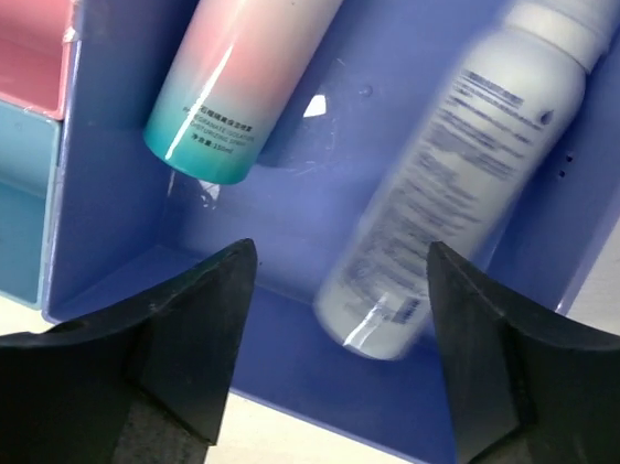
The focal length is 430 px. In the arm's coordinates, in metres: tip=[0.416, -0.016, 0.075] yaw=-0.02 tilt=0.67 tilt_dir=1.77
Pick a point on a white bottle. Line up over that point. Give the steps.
White bottle: pixel (479, 155)
Going straight down, the gripper lands at: (364, 212)
Gap right in the picture ~ 0.045 m
Gap up in the picture ~ 0.032 m
Picture right, in the arm's axes = (cos(yaw), sin(yaw)) = (cos(-0.02), sin(-0.02)) = (1.000, -0.020)
Picture up, in the arm's axes = (-sin(yaw), cos(yaw)) = (0.020, 1.000)
Move = gap right * picture right + gap up * picture up = 0.045 * (1.000, -0.020) + 0.032 * (0.020, 1.000) = (0.046, 0.031) m
Target = tip + move = (0.416, -0.016) + (0.046, 0.031) = (0.462, 0.015) m
Length of the move = sqrt(0.046**2 + 0.031**2) = 0.055 m
Lined up already (within 0.02 m)? 0.055 >= 0.02, so no
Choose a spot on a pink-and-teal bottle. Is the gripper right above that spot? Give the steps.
Pink-and-teal bottle: pixel (269, 34)
Going straight down, the gripper lands at: (364, 212)
Gap right in the picture ~ -0.024 m
Gap up in the picture ~ 0.072 m
Picture right, in the arm's axes = (cos(yaw), sin(yaw)) = (cos(-0.02), sin(-0.02)) = (1.000, -0.020)
Picture up, in the arm's axes = (-sin(yaw), cos(yaw)) = (0.020, 1.000)
Move = gap right * picture right + gap up * picture up = -0.024 * (1.000, -0.020) + 0.072 * (0.020, 1.000) = (-0.023, 0.072) m
Target = tip + move = (0.416, -0.016) + (-0.023, 0.072) = (0.393, 0.056) m
Length of the move = sqrt((-0.023)**2 + 0.072**2) = 0.076 m
Lined up (within 0.02 m)? 0.076 >= 0.02, so no
